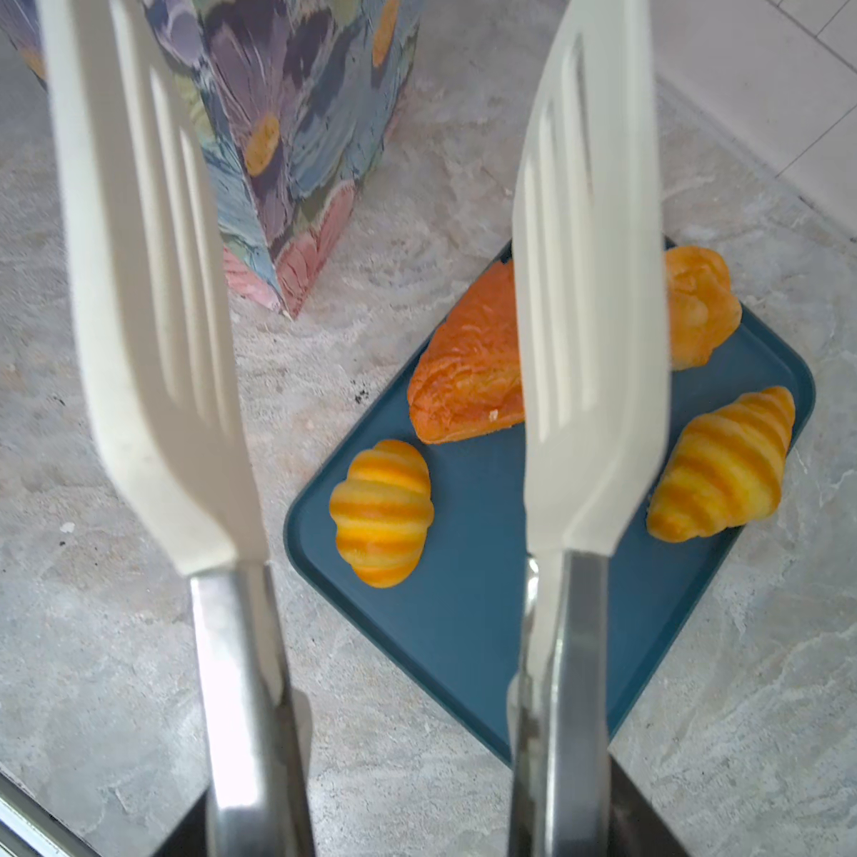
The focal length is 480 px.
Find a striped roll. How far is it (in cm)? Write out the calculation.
Pixel: (382, 511)
Endpoints: (336, 524), (433, 505)
Size in pixels = √((433 − 336)² + (524 − 505)²) = 99 px
Actual size ≈ 6.4 cm
Depth = focal length × actual size ÷ size in pixels = 480 × 6.4 ÷ 99 = 31.0 cm
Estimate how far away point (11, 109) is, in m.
0.366
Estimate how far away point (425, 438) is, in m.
0.348
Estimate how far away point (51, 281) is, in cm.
35.2
